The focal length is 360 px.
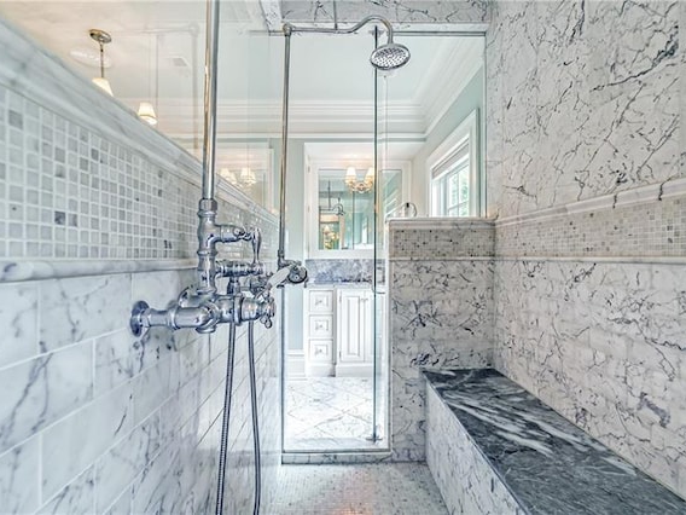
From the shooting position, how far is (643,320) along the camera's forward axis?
36.7 inches

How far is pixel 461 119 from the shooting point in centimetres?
234

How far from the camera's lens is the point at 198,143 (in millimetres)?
937

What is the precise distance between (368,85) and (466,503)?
282 cm

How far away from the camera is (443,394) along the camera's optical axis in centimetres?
157

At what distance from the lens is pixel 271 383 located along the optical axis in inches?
66.5

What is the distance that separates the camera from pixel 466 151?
2264mm

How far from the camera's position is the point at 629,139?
98 cm

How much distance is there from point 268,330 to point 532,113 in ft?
4.86

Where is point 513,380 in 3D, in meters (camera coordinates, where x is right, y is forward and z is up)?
(0.79, 1.65, -0.57)

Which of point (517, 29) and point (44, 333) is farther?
point (517, 29)

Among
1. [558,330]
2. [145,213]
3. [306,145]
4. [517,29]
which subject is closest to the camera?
[145,213]

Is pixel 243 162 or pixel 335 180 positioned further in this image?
pixel 335 180

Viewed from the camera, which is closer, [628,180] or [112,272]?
[112,272]

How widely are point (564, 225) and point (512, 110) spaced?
2.28ft

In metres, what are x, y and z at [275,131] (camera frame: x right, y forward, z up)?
(-0.38, 2.08, 0.73)

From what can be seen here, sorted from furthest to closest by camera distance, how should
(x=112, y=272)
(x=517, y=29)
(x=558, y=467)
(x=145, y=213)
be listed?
1. (x=517, y=29)
2. (x=558, y=467)
3. (x=145, y=213)
4. (x=112, y=272)

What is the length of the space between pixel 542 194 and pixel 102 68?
57.0 inches

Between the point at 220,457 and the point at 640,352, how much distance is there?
3.70ft

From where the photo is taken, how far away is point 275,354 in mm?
1835

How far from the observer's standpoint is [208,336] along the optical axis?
3.12 feet

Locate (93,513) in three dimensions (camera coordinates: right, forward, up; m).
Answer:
(-0.35, 0.51, -0.36)

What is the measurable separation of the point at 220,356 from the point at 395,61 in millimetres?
1417
